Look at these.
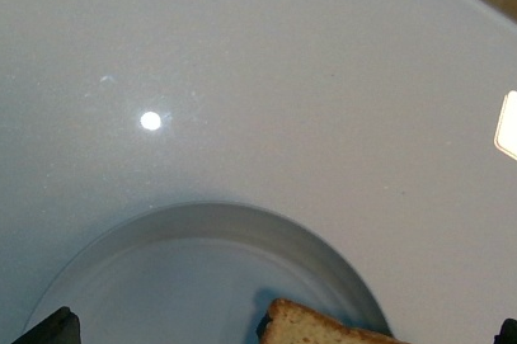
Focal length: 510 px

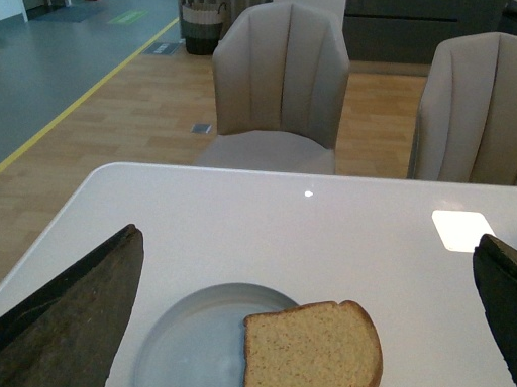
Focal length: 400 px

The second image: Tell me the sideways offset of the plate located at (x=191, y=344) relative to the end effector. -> About 3.9 in to the left, I think.
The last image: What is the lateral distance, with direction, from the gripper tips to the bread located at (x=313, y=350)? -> My estimate is 1.4 in to the right.
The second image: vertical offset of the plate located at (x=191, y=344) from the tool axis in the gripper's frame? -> Nudge it 13.5 in down.
